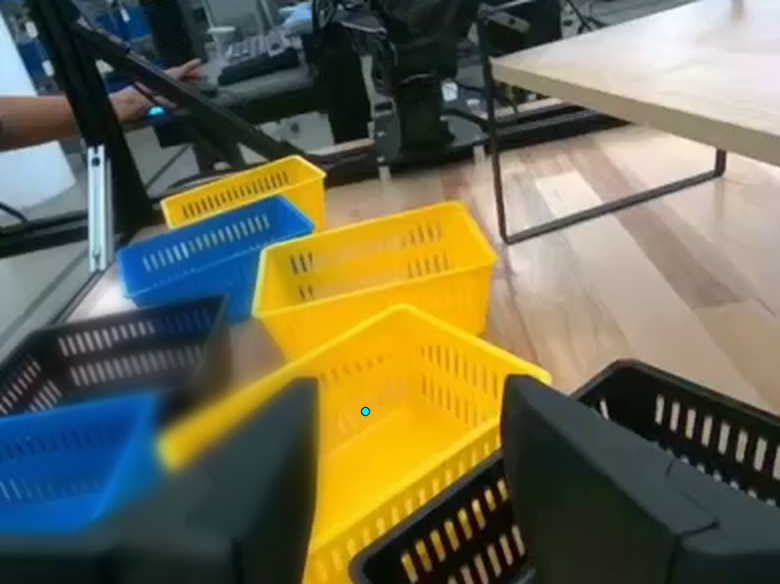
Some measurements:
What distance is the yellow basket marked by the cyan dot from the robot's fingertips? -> 26.9 centimetres
